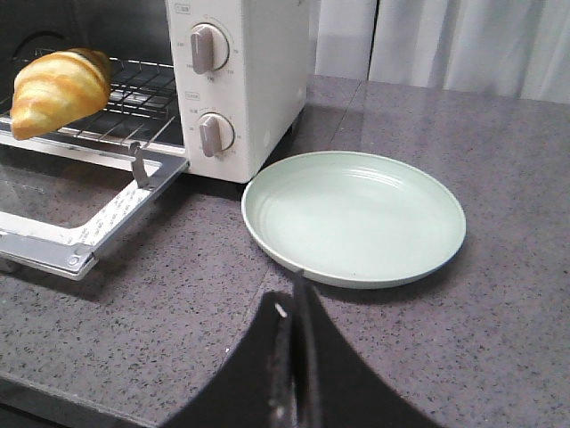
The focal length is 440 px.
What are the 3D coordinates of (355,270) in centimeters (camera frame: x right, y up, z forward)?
(6.0, -5.4, 35.7)

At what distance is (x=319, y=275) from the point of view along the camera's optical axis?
0.322m

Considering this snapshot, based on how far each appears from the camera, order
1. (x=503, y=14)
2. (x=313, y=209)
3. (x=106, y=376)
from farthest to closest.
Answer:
(x=503, y=14) > (x=313, y=209) > (x=106, y=376)

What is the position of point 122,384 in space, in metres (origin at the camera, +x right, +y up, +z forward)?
(-0.100, -0.113, 0.276)

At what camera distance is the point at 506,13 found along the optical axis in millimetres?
626

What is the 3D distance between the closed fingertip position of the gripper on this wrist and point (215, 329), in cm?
20.9

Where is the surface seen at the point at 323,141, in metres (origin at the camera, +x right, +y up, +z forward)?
(0.052, 0.079, 0.554)

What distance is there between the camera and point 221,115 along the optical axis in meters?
0.383

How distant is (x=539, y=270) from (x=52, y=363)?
0.374 metres

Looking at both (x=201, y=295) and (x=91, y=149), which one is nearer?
(x=201, y=295)

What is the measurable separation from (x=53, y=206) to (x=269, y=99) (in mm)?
233

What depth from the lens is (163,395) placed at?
27.1cm

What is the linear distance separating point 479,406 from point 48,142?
44.4 cm

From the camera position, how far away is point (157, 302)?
331 mm

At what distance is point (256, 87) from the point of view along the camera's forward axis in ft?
1.250

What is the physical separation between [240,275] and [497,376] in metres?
0.194

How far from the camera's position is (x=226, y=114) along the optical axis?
1.246ft

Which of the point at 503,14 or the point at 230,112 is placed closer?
the point at 230,112

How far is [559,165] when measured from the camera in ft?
1.686

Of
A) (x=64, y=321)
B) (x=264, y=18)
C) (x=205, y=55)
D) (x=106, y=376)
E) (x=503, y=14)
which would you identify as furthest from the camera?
(x=503, y=14)

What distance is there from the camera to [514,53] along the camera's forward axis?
651 millimetres

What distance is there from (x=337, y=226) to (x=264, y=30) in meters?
0.183

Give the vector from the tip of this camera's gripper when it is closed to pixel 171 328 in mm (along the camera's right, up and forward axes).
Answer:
(-82, -56, 196)

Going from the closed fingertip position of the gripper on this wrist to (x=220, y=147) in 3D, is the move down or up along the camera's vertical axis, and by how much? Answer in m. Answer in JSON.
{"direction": "up", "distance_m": 0.083}

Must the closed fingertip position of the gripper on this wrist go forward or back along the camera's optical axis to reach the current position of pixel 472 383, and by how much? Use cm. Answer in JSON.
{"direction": "forward", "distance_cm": 16.4}

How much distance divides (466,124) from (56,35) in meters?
0.559

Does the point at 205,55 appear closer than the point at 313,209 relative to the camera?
Yes
